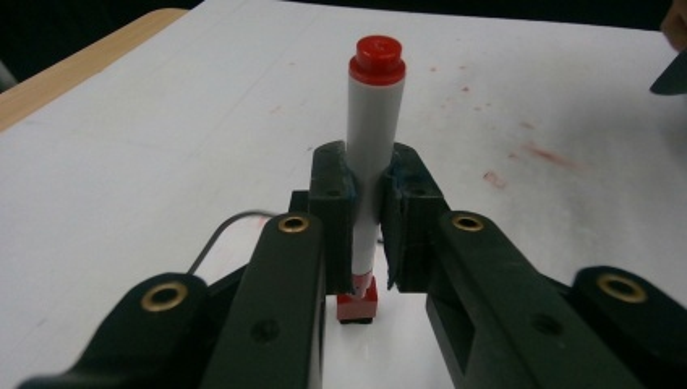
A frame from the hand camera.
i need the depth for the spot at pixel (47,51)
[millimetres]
About 1539 mm.
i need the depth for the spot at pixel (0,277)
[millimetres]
About 174 mm.
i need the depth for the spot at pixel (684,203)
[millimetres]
About 198 mm.
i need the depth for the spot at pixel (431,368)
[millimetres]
About 137 mm.
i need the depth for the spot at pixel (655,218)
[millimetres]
About 191 mm.
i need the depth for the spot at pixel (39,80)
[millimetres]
About 343 mm.
